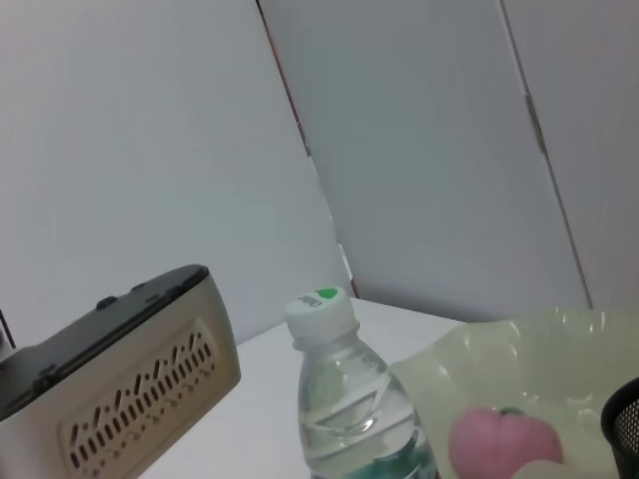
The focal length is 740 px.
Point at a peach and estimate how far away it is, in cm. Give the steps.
Location: (504, 446)
Edge pixels: (448, 443), (560, 443)
Apparent span = 560 - 448 = 112 px
Physical span ~ 6.4 cm
Distance = focal length * physical span / apparent span = 740 * 6.4 / 112 = 42.3 cm
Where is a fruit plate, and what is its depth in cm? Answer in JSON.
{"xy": [564, 349], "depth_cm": 54.2}
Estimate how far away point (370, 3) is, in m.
0.707
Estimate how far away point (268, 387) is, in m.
0.745
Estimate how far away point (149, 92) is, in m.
0.861
